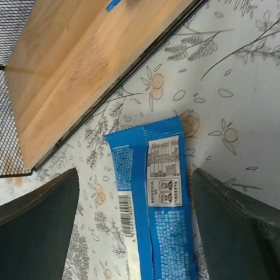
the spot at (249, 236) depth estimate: 73 millimeters
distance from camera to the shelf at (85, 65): 207 millimeters
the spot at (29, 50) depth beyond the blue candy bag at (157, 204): 127 millimeters
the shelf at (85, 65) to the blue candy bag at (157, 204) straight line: 127 millimeters
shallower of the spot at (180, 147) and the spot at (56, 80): the spot at (180, 147)
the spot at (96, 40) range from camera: 197 millimeters
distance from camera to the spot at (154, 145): 161 millimeters
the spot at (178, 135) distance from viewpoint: 153 millimeters
